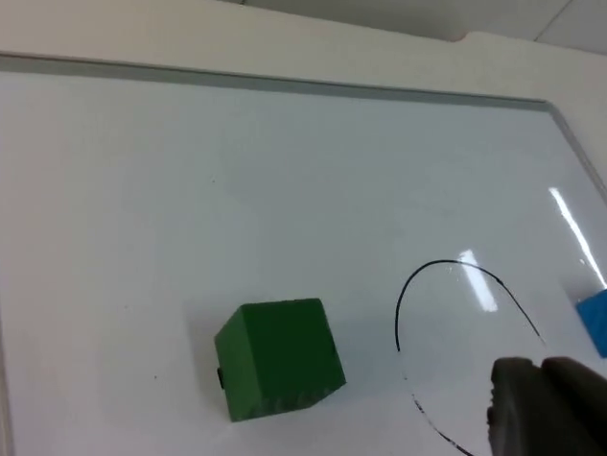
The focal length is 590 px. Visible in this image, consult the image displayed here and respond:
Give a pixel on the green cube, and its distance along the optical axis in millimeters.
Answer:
[280,358], 302 millimeters

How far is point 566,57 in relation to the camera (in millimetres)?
787

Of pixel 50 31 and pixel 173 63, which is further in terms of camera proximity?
pixel 173 63

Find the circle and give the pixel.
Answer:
[455, 354]

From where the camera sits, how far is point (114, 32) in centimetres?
46.2

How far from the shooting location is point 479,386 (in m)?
0.414

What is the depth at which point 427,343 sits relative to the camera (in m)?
0.416

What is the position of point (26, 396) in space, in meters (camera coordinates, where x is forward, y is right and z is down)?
(0.295, -0.138, 0.084)

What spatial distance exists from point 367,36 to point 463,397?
0.379m

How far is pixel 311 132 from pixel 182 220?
150 mm

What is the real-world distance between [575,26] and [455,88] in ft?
0.893

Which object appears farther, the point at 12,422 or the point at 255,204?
the point at 255,204

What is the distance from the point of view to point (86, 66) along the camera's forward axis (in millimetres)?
427

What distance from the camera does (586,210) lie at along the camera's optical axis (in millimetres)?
591

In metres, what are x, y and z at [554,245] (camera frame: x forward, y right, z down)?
(0.539, 0.229, 0.016)

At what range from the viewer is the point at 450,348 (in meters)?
0.422

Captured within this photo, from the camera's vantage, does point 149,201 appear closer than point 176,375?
No

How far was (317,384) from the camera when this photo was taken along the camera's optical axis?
30.2cm

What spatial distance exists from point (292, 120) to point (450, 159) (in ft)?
0.515
